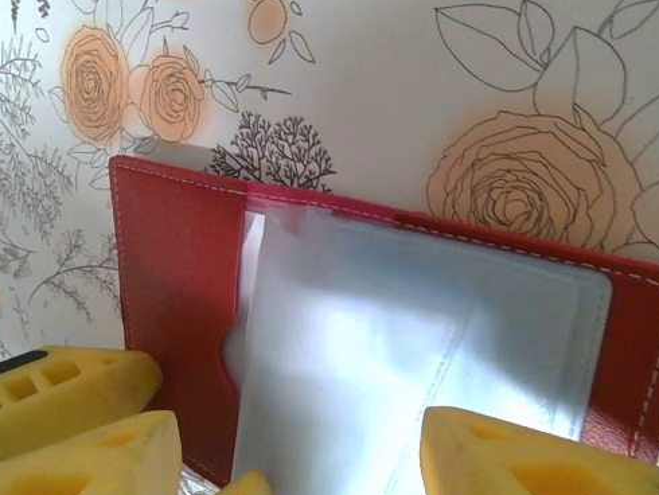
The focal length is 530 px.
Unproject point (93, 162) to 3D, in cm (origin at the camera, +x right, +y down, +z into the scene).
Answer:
(-8.6, -3.1, 18.5)

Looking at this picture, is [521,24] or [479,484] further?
[521,24]

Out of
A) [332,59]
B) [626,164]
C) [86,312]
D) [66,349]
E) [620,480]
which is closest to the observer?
[620,480]

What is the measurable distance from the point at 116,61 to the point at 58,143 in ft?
0.161

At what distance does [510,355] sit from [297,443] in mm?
63

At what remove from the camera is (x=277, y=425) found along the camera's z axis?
14.3 centimetres

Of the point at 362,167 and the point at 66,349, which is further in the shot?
the point at 66,349

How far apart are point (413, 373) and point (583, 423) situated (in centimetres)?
3.4

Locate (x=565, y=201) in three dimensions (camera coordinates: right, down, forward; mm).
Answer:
(46, -9, 104)

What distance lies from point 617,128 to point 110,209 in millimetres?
158

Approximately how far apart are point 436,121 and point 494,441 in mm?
66

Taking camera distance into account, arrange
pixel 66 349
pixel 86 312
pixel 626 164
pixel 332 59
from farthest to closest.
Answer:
pixel 86 312 > pixel 66 349 > pixel 332 59 > pixel 626 164

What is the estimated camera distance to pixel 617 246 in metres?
0.101

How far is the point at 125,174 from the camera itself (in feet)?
0.542

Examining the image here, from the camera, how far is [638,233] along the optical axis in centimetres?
9.9

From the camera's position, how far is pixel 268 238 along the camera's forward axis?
0.136 m

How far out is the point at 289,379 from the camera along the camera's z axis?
139 millimetres

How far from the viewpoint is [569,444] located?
77mm

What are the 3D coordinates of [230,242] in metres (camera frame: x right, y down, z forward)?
(-0.027, -0.001, 0.144)

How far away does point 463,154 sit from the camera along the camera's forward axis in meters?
0.113

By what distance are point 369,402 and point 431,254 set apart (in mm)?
41

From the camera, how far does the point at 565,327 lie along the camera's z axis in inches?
4.02

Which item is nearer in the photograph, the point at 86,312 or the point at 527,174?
the point at 527,174
